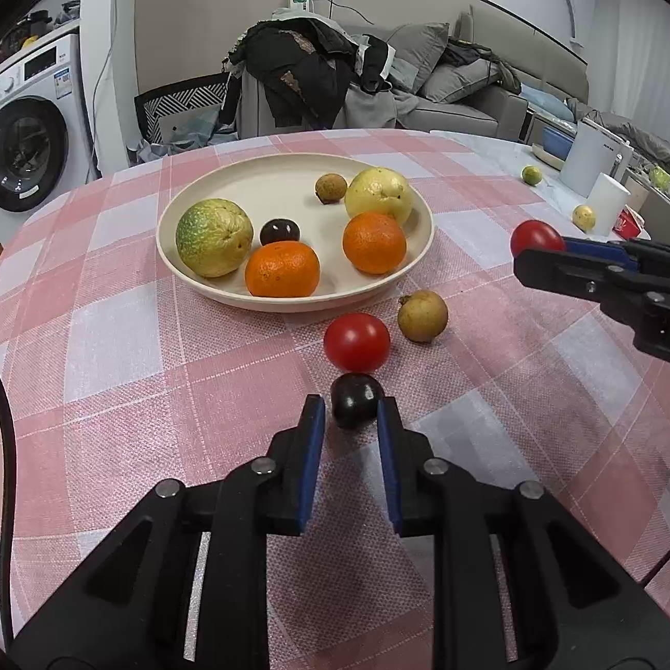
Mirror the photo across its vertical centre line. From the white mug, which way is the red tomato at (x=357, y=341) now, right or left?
right

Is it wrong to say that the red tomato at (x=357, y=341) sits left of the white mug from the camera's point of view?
no

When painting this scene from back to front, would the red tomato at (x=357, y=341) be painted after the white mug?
yes

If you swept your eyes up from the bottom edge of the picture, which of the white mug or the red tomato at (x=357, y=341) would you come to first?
the red tomato

